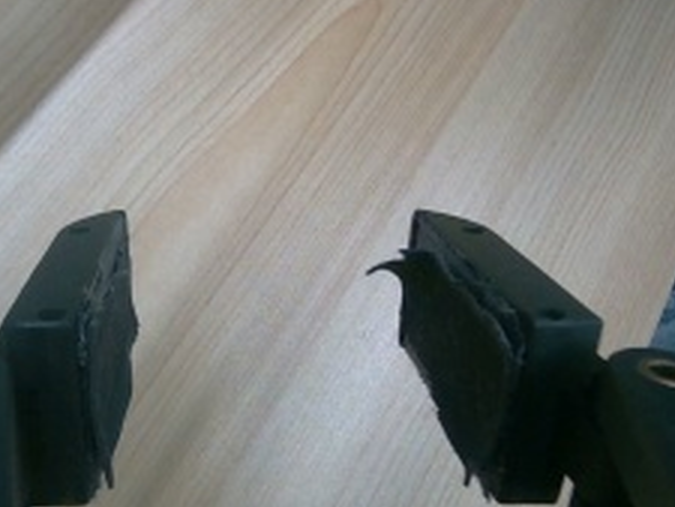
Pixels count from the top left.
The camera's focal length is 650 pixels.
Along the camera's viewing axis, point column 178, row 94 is 173 millimetres out.
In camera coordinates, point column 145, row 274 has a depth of 156 millimetres.
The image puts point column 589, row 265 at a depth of 203 millimetres.
